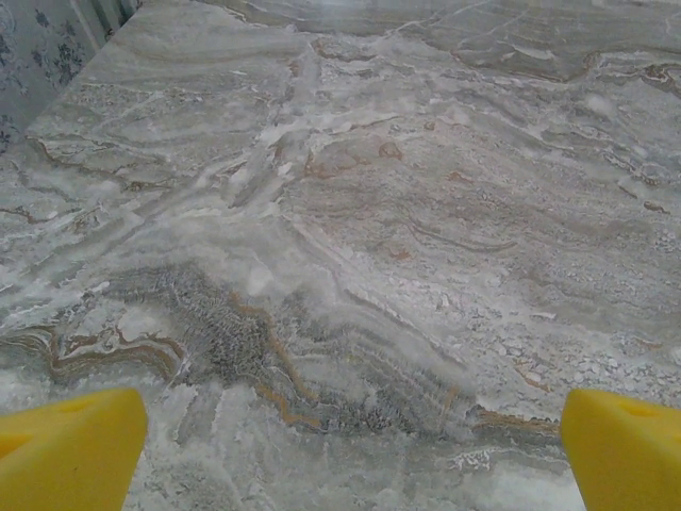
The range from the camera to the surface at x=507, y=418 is 15 centimeters.
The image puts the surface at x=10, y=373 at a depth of 17 centimeters.
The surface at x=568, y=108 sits 26 centimeters from the camera.
